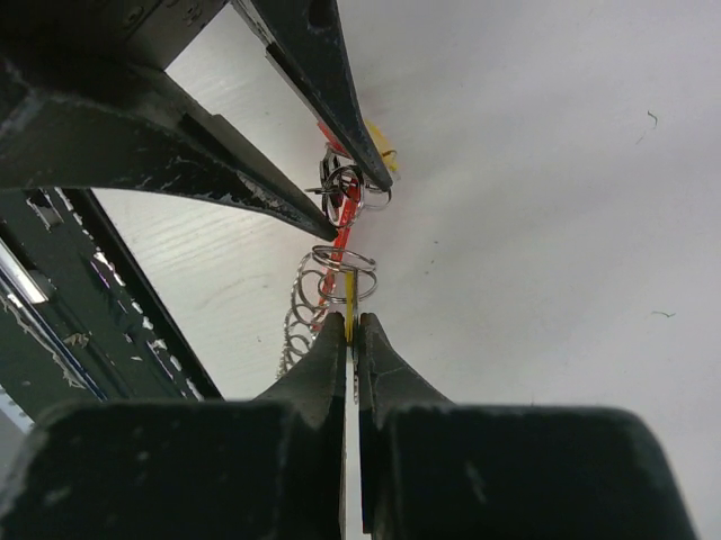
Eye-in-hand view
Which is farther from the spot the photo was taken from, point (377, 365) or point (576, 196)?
point (576, 196)
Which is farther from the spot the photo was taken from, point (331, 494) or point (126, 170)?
point (126, 170)
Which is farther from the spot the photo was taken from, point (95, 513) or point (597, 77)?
point (597, 77)
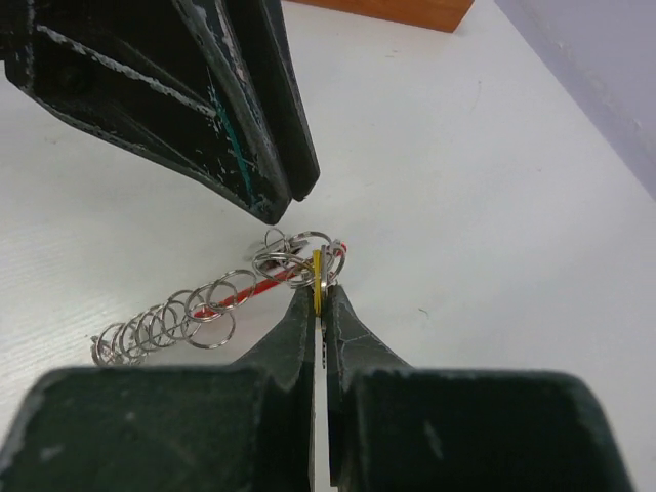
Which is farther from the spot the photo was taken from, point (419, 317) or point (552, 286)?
point (552, 286)
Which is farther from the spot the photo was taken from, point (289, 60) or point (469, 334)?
point (469, 334)
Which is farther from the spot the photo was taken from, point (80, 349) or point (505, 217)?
point (505, 217)
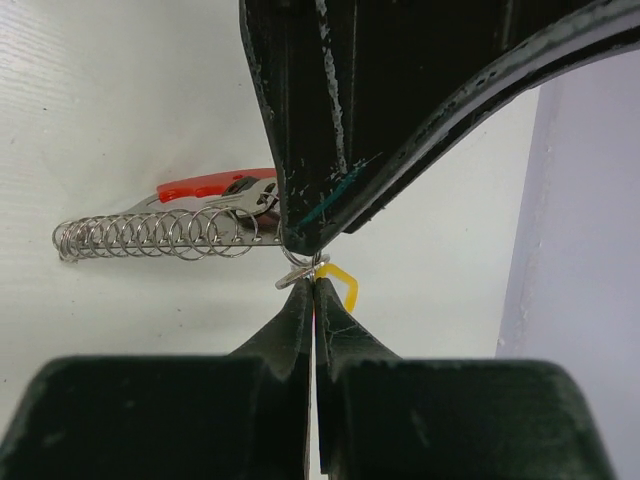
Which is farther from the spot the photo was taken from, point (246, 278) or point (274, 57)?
point (246, 278)
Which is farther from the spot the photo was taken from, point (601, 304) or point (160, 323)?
point (601, 304)
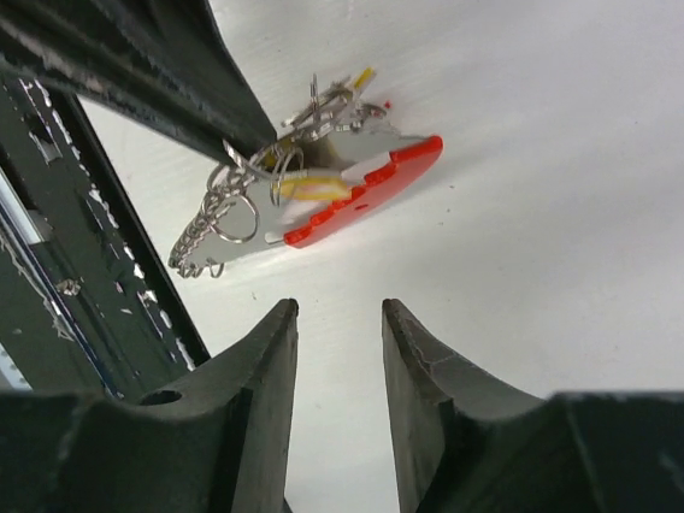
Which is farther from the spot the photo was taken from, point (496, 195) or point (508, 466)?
point (496, 195)
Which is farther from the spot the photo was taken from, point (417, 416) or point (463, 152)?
point (463, 152)
